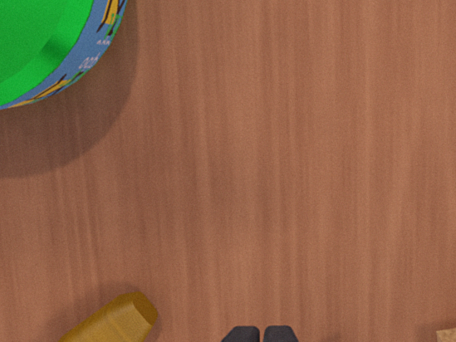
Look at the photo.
Question: You're looking through the wrist camera. How would you move to aim straight at the can? Answer in centimeters.
Answer: 5.6 centimeters left, then 7.5 centimeters up

Question: Tell me the up/down offset of pixel (2, 101) relative to the end effector's line of sight in the wrist image. Answer in centimeters.
Answer: 5.5 centimeters up

Question: Along the gripper's pointing direction, how far is the fingertip plane from the can? Answer in centimeters.
Answer: 0.8 centimeters

Question: In order to align with pixel (2, 101), should the arm translate left or right?
Answer: left

Question: Does the hand's line of travel pass pixel (134, 282) at a distance of 2.4 centimeters or less?
Answer: nope

